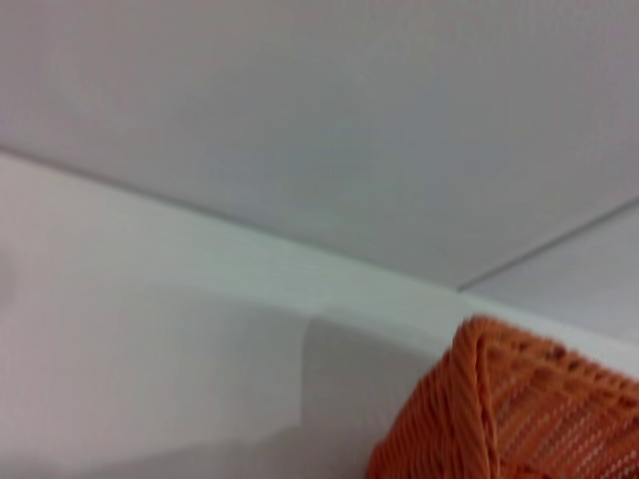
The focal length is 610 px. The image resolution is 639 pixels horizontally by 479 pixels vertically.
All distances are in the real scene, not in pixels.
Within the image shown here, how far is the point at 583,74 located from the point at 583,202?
0.125 metres

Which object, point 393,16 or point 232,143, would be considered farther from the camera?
point 232,143

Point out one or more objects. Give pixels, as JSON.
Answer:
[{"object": "basket", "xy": [519, 409]}]

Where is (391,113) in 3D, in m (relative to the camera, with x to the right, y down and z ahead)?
(0.038, -0.062, 0.292)

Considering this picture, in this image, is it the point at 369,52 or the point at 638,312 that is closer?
the point at 369,52

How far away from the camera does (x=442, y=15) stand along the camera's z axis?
23.1 centimetres

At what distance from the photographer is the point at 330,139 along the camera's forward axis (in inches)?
12.23

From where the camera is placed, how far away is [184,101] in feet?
0.934

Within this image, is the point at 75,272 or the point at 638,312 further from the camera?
the point at 638,312

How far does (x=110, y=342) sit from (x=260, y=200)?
117 mm

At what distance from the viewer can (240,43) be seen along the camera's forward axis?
0.250m

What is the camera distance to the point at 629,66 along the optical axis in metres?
0.252

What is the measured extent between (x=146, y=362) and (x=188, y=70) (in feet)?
0.483

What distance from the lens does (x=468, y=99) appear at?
27.6 centimetres

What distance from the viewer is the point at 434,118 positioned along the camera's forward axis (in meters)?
0.294

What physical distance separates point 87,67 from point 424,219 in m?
0.218

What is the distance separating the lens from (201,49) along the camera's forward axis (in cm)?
25.5

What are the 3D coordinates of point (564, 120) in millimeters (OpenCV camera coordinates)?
(117, -57, 287)
